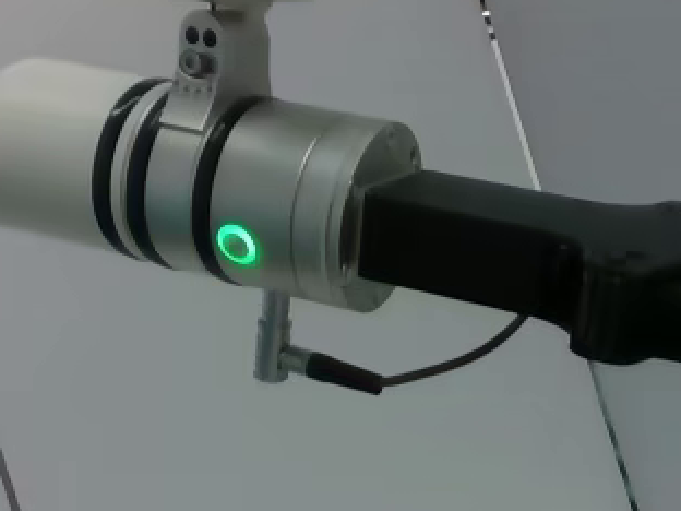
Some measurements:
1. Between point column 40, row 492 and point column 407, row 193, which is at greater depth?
point column 40, row 492
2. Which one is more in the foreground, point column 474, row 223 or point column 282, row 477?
point column 474, row 223
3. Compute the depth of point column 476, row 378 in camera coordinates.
approximately 0.909 m
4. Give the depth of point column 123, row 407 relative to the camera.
approximately 0.832 m
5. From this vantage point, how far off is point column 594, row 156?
approximately 0.870 m
